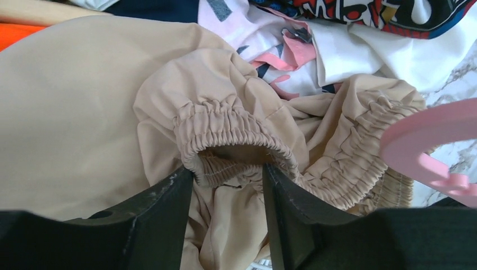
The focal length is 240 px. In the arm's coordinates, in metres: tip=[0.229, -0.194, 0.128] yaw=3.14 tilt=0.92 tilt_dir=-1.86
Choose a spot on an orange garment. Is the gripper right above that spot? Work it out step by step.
Orange garment: pixel (14, 32)
Where the gripper would land: (225, 167)
Gap right in the image ≈ -0.128 m
Gap up in the image ≈ 0.089 m
Image right, in the arm's axes = (cos(yaw), sin(yaw)) = (cos(3.14), sin(3.14)) = (-1.000, 0.002)
Image up, in the arm's axes = (-sin(yaw), cos(yaw)) = (-0.002, -1.000)
Move = gap right × image right + gap up × image up = -0.128 × (-1.000, 0.002) + 0.089 × (-0.002, -1.000) = (0.128, -0.089) m
Goal = tip + move = (0.229, -0.194) + (0.128, -0.089) = (0.357, -0.283) m
Distance to move = √(0.128² + (-0.089)²) = 0.156 m
Lined up (within 0.02 m)? 0.156 ≥ 0.02, so no
